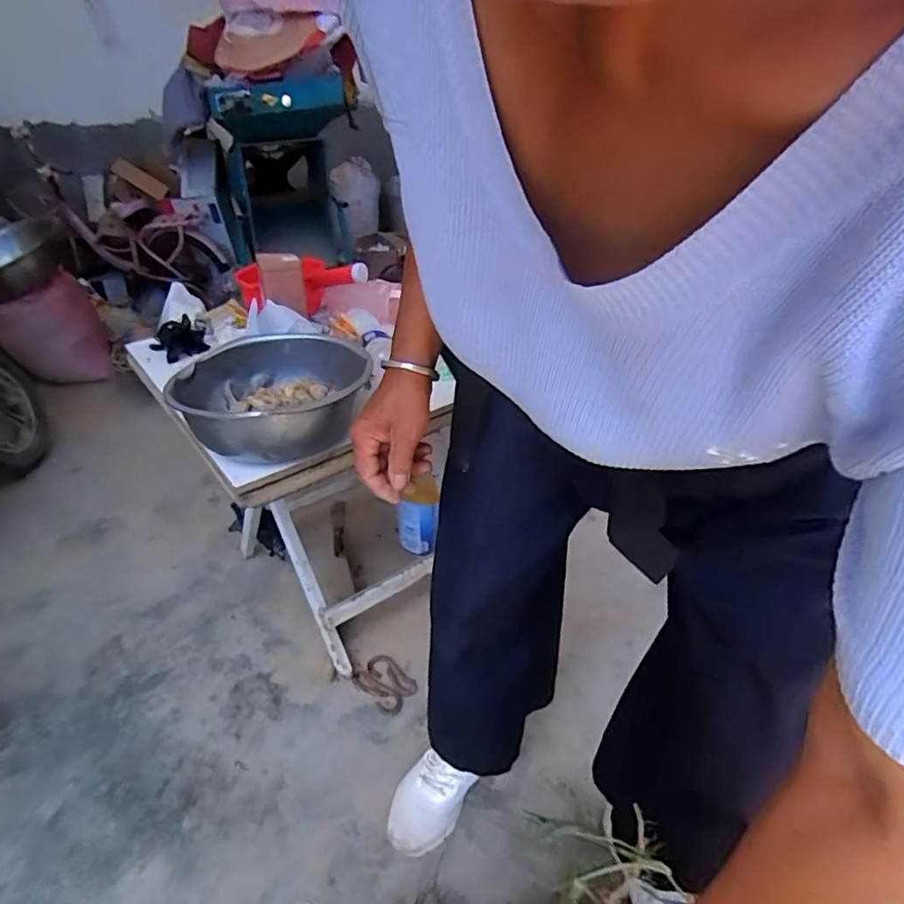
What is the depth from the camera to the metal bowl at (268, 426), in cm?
74.8
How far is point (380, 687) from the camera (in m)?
1.027
